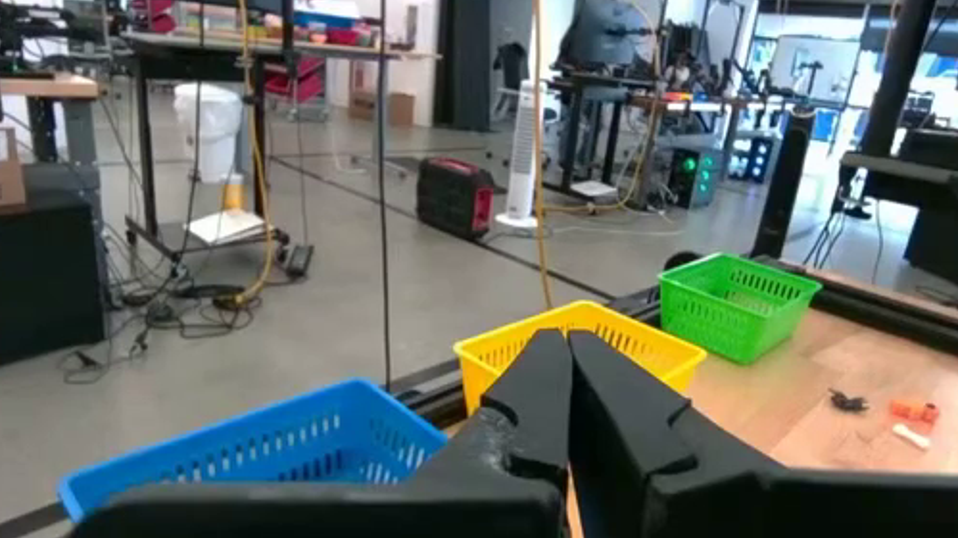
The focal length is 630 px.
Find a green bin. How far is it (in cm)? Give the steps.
Location: (743, 289)
Edges: (661, 283), (794, 328)
Size in the image = √((794 − 661)² + (328 − 283)²) = 140 px
True size ≈ 13.9 cm
Depth = focal length × true size / size in the image = 630 × 13.9 / 140 = 62.5 cm
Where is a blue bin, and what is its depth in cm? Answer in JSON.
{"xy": [336, 435], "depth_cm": 34.9}
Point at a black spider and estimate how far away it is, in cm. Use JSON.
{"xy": [845, 404], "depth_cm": 50.5}
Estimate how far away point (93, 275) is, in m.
2.023
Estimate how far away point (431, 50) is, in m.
5.202
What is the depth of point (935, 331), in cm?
64.2
